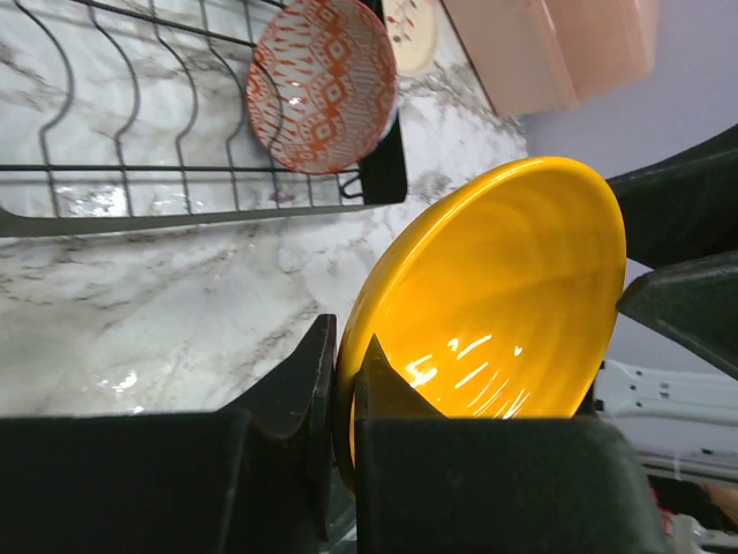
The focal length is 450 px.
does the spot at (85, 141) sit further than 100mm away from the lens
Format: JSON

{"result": true}

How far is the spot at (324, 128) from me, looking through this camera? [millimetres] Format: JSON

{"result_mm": 355}

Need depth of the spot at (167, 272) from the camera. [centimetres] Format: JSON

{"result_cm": 29.1}

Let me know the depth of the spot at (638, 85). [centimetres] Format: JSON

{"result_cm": 69.7}

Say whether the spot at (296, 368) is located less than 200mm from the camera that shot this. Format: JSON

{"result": true}

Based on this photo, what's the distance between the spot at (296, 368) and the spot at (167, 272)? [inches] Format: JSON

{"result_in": 8.8}

